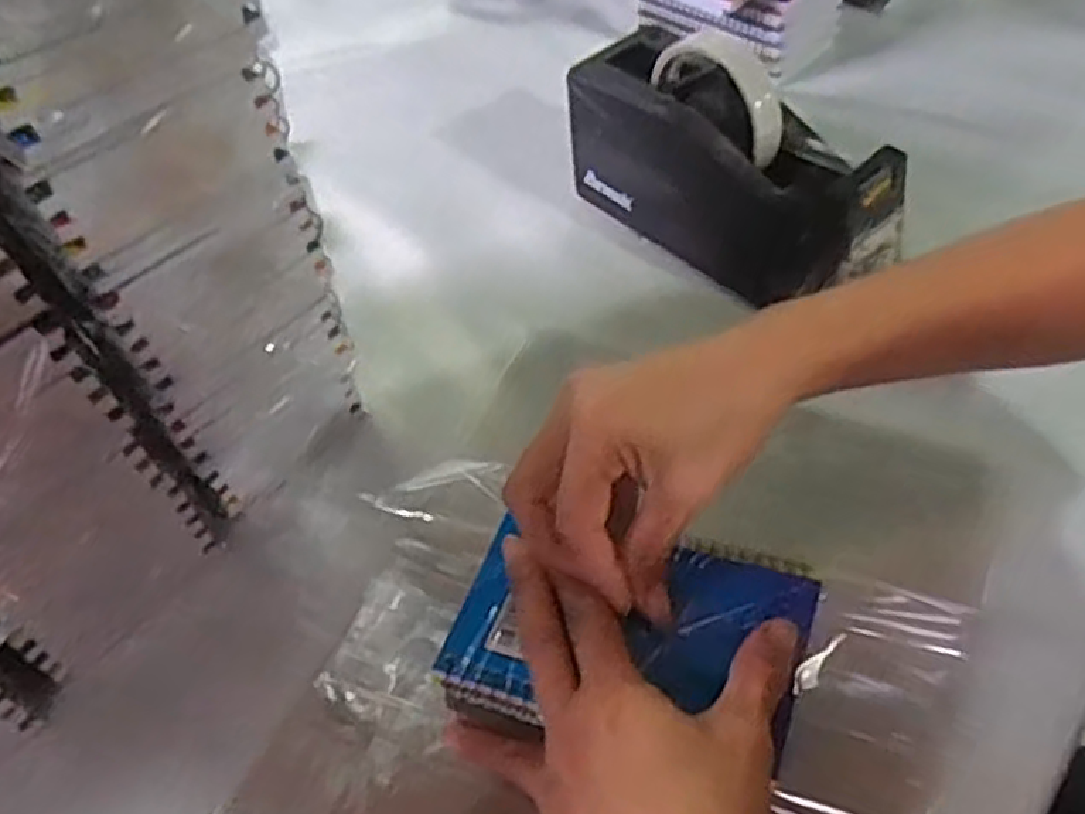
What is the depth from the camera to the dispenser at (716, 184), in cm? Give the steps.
Opposite edges: (575, 64), (887, 265)
True size across the line of sight ≈ 21.5 cm
Size in pixels = √((887 − 575)² + (265 − 64)²) = 371 px
Focal length ≈ 920 px
Distance = focal length × true size / size in pixels = 920 × 21.5 / 371 = 53.3 cm
